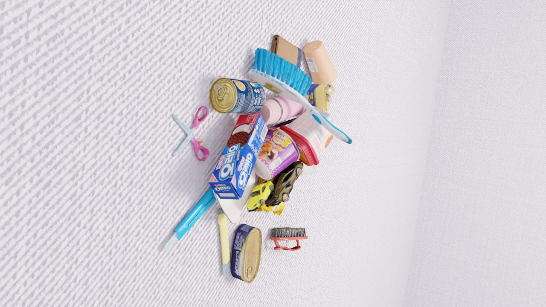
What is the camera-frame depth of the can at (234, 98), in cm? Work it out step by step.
Edge pixels: (209, 95), (265, 97)
True size across the view ≈ 12.5 cm
Apparent size = sqrt((265 - 209)^2 + (97 - 95)^2) = 56 px
Focal length ≈ 390 px
Distance from the camera = focal length * true size / apparent size = 390 * 12.5 / 56 = 87.1 cm
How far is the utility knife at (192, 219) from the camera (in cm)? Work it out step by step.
Edge pixels: (213, 193), (163, 248)
True size across the view ≈ 16.0 cm
Apparent size = sqrt((213 - 163)^2 + (248 - 193)^2) = 74 px
Distance from the camera = focal length * true size / apparent size = 390 * 16.0 / 74 = 84.3 cm
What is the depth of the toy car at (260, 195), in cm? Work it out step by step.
Edge pixels: (269, 180), (250, 211)
True size across the view ≈ 8.9 cm
Apparent size = sqrt((269 - 250)^2 + (211 - 180)^2) = 36 px
Distance from the camera = focal length * true size / apparent size = 390 * 8.9 / 36 = 96.4 cm
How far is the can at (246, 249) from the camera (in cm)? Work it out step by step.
Edge pixels: (249, 225), (243, 281)
True size across the view ≈ 14.4 cm
Apparent size = sqrt((249 - 243)^2 + (281 - 225)^2) = 56 px
Distance from the camera = focal length * true size / apparent size = 390 * 14.4 / 56 = 100.3 cm
